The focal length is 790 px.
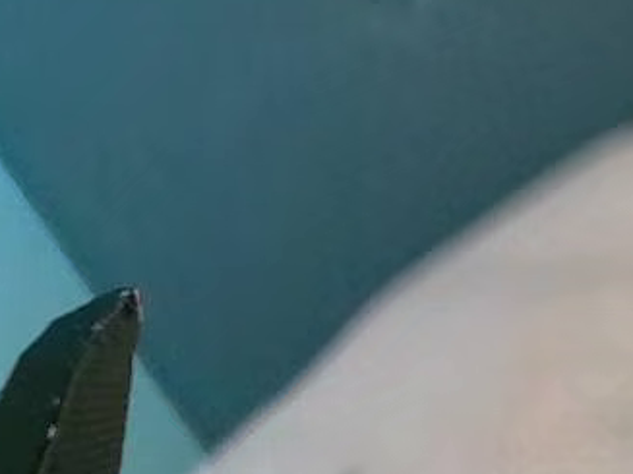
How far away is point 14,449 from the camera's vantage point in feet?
0.255

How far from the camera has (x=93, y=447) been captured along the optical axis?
0.088 meters

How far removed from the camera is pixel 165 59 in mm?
462

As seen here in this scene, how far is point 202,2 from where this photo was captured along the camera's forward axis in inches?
18.27

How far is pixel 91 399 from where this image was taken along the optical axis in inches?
3.50

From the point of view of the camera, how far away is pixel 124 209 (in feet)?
1.545

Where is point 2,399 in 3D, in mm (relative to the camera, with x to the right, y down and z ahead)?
(-34, 18, 85)

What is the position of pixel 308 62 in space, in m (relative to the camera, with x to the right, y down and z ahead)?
(-0.005, -0.107, 0.480)

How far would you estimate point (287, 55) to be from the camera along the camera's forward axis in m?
0.477

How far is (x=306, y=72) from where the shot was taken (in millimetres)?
480

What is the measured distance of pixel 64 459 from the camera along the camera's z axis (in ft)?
0.263

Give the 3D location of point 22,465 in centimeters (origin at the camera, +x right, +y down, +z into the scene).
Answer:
(-2.8, 2.2, 7.6)
